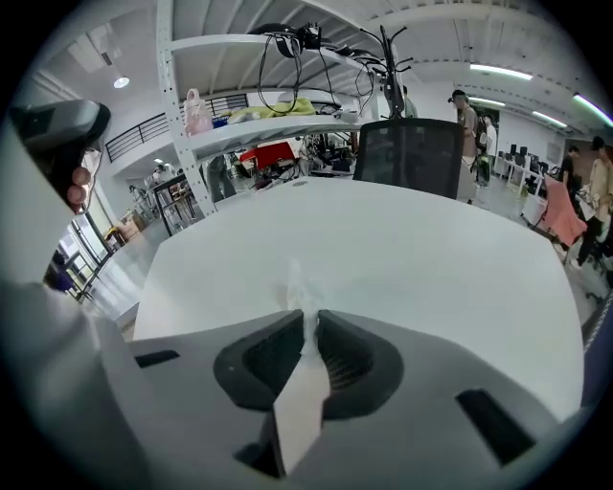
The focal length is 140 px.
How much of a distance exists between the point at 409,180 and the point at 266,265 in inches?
25.90

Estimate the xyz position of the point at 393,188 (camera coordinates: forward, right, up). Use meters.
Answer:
(0.344, 0.225, 0.141)

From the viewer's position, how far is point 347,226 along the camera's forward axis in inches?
9.51

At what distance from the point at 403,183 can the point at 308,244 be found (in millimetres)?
586

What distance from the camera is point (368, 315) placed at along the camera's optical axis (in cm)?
12.1

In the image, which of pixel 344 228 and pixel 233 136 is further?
pixel 233 136

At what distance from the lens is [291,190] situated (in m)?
0.46

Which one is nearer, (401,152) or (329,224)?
(329,224)

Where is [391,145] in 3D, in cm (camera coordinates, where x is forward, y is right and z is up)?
(54.1, 37.5, 43.5)

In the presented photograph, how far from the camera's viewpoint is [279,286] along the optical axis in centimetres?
16.6

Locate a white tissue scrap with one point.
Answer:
[293, 282]

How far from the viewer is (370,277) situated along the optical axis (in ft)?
0.51

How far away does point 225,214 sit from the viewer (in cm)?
40.5

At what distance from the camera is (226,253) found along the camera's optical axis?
0.24m

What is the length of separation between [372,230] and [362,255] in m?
0.06

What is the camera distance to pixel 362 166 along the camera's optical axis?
2.162ft

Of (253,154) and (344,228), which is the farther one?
(253,154)

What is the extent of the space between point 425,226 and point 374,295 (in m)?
0.16
